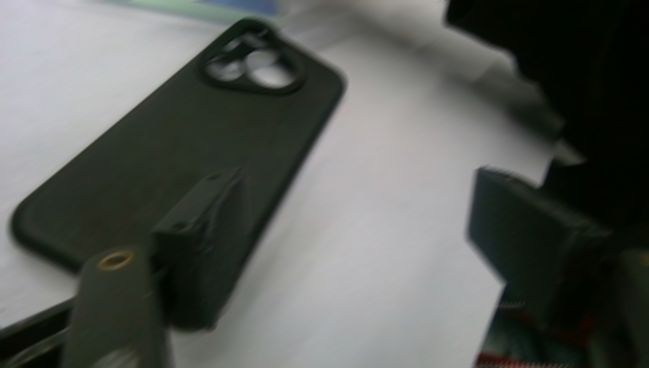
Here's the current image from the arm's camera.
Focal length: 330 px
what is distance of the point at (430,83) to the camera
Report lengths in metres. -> 0.26 metres
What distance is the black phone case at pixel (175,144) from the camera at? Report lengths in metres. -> 0.14 metres
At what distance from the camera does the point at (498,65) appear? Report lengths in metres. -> 0.31 metres
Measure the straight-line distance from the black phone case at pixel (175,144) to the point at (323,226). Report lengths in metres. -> 0.08 metres
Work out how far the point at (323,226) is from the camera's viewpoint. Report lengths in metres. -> 0.16 metres
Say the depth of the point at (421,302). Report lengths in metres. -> 0.16 metres
